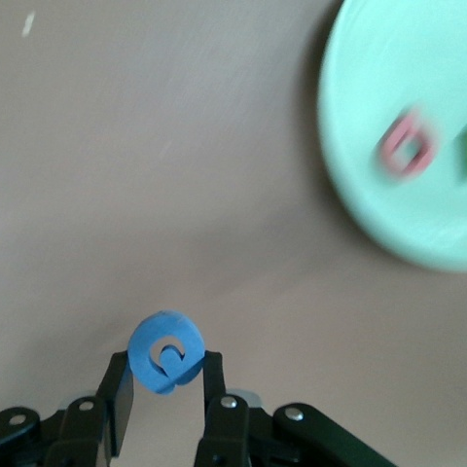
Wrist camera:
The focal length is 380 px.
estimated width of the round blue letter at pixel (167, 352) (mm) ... 31
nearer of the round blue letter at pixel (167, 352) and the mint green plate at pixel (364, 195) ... round blue letter
